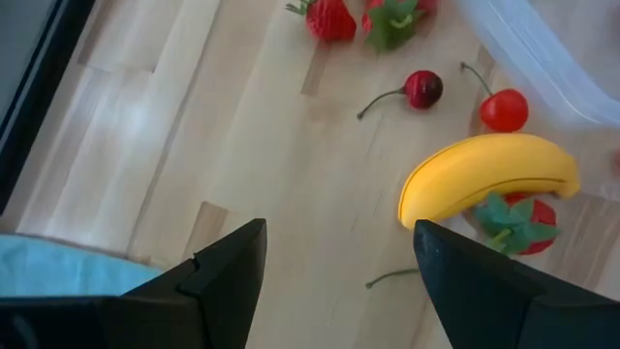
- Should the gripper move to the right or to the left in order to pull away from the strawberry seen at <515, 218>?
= left
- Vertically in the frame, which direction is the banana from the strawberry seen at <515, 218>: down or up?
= up
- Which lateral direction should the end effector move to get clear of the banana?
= left
